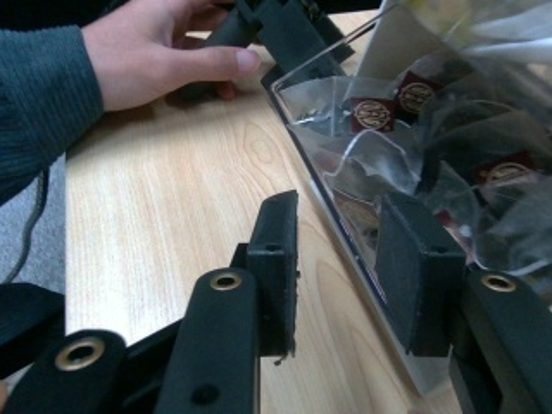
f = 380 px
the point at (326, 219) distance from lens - 22.2 cm
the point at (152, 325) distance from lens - 18.1 cm
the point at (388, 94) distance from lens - 16.9 cm
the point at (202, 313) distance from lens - 6.4 cm
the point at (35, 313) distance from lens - 32.3 cm
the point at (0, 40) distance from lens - 21.5 cm
